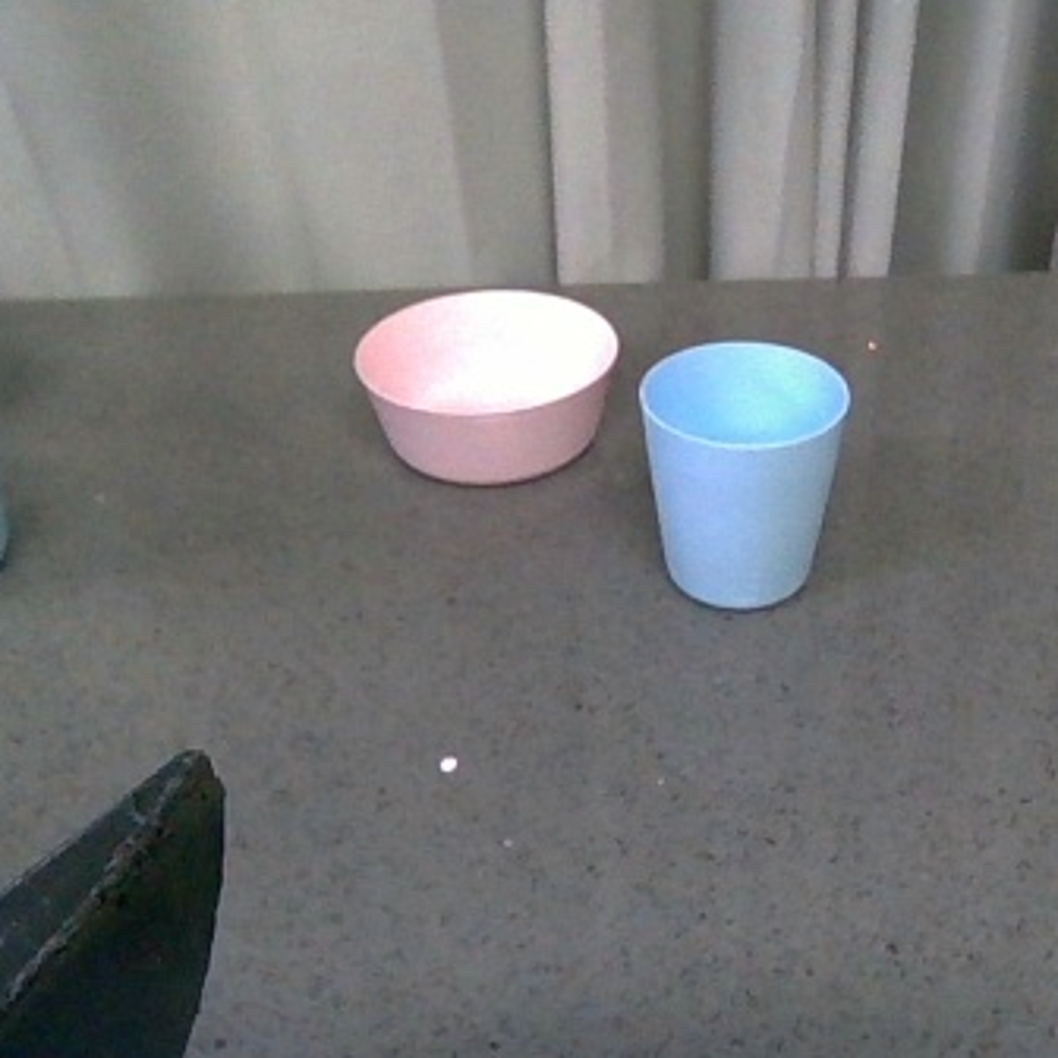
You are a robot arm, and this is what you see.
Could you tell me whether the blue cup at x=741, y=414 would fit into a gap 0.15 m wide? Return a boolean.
true
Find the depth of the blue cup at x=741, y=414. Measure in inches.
approx. 20.0 in
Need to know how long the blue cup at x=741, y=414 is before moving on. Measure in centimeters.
approx. 10.5 cm
